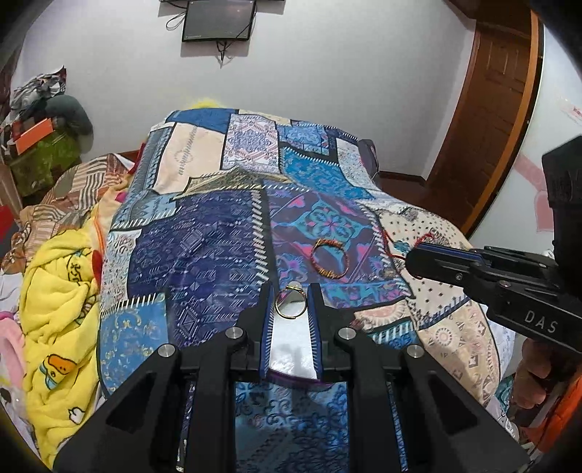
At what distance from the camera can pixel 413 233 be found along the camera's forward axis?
0.390 meters

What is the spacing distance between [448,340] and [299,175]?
0.531 metres

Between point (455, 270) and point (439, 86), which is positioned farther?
point (439, 86)

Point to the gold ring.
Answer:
(289, 307)

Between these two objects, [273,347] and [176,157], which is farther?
[176,157]

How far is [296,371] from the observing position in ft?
0.515

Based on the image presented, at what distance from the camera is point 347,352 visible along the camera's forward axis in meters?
0.071

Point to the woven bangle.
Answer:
(330, 259)

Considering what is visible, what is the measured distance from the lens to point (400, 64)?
46.85 inches

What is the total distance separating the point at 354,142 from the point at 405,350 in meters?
0.897

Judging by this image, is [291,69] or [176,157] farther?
[291,69]

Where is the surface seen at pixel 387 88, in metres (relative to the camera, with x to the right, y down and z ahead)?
(0.730, -1.121, 1.334)

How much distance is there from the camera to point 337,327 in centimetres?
8.4

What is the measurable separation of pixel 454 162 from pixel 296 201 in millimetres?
2029

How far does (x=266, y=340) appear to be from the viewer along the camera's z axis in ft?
0.263

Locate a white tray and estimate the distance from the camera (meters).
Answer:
[291,349], 0.174 meters

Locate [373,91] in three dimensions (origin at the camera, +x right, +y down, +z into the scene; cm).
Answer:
(60.9, -106.7, 134.8)

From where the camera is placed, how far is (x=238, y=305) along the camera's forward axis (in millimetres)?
225

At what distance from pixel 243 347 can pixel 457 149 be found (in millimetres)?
2267

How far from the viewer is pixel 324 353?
0.234 ft
